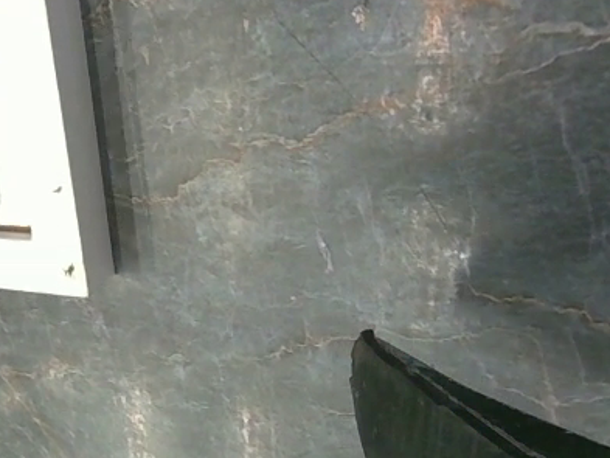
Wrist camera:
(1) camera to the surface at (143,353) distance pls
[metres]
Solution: Approximately 0.247 metres
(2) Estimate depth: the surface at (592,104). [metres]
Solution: Approximately 0.141 metres
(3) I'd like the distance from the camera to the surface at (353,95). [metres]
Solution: Approximately 0.168 metres
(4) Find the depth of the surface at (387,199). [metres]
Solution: Approximately 0.171 metres
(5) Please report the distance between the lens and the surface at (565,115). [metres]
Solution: Approximately 0.144 metres
